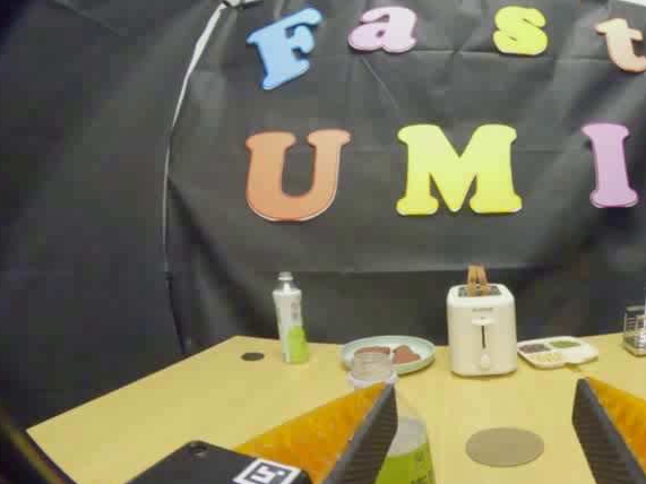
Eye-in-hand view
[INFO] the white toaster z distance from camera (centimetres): 57.6
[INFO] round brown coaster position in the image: column 504, row 447
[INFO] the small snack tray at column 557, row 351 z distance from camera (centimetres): 59.0
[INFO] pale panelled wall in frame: N.
